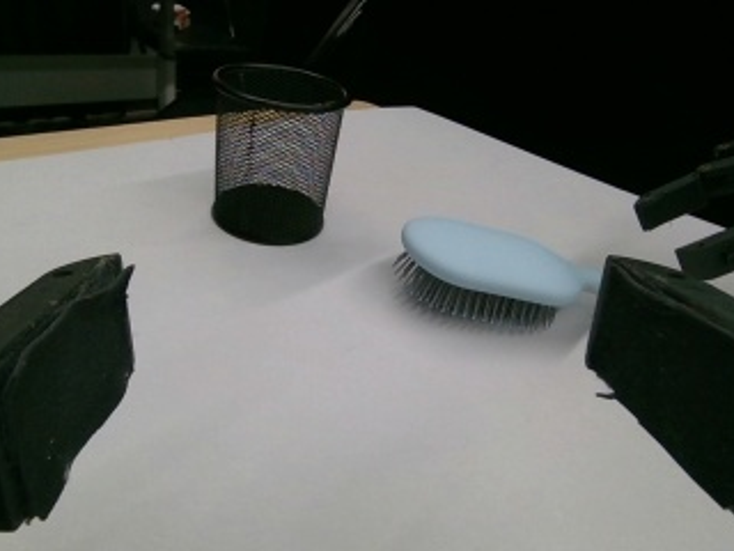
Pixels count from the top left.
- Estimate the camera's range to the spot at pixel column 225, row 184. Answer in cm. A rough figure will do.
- Maybe 32 cm.
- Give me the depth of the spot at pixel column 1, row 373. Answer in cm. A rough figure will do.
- 6 cm from the camera.
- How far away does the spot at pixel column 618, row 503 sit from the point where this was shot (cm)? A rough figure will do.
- Roughly 23 cm.
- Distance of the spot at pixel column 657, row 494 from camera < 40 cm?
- Yes.
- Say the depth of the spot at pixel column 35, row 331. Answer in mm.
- Estimated at 63 mm.
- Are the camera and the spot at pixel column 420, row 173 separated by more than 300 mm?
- Yes.
